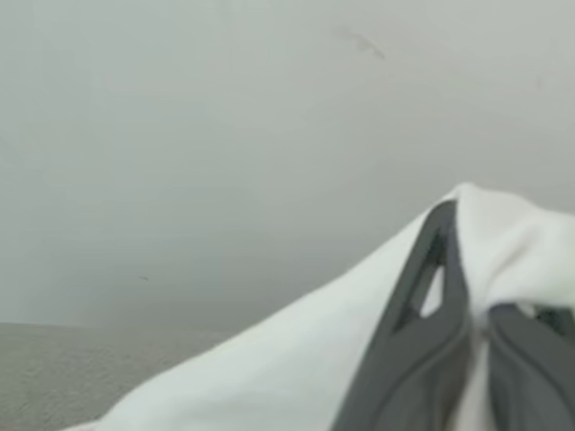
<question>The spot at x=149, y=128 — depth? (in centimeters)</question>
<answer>It's about 67.6 cm away.</answer>
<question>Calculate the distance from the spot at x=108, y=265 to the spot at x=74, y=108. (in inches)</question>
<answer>I'd say 7.8 in.</answer>
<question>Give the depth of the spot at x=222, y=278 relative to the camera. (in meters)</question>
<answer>Approximately 0.765 m.</answer>
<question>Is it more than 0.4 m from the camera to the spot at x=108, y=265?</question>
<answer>Yes</answer>
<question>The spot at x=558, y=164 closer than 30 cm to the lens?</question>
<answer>No</answer>
